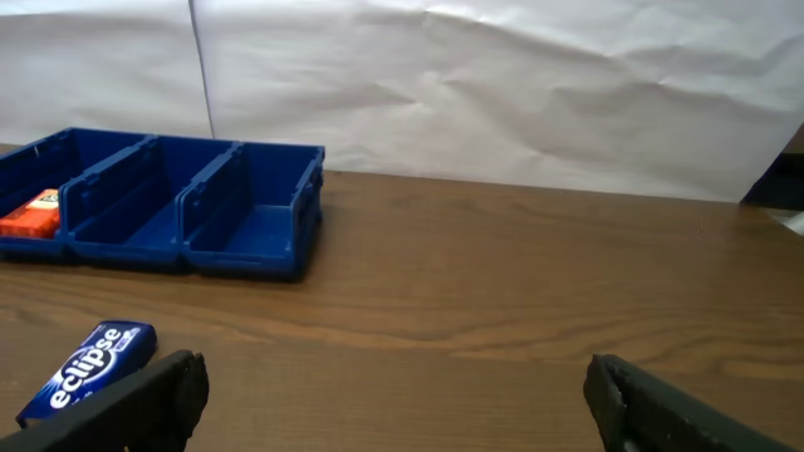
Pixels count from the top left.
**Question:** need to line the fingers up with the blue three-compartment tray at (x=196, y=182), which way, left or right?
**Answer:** left

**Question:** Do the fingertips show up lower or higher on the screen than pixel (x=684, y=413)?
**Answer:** higher

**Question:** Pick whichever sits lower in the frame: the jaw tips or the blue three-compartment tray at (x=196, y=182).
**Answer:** the jaw tips

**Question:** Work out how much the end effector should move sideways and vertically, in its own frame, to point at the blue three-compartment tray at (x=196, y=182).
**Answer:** 18.6cm to the left, 6.2cm down

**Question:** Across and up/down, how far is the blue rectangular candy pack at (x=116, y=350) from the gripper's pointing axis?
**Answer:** 19.0cm to the left, 12.5cm down

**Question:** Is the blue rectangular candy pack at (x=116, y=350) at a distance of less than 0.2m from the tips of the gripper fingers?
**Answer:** nope

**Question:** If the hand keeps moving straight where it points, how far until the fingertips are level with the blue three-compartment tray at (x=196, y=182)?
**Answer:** approx. 26.4cm

